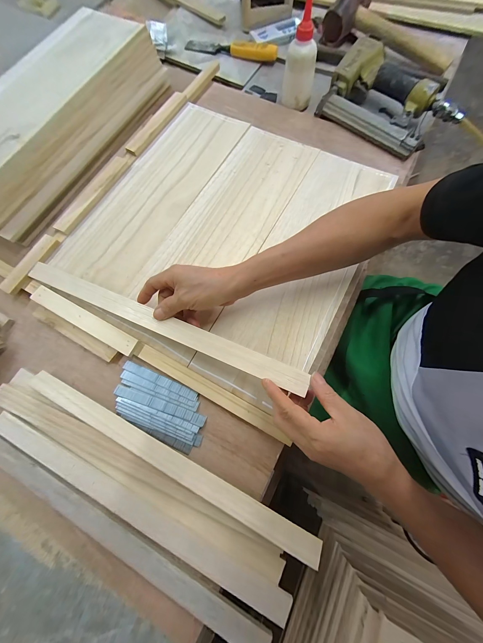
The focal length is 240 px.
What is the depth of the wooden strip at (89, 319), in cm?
35.3
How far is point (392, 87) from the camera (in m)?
0.421
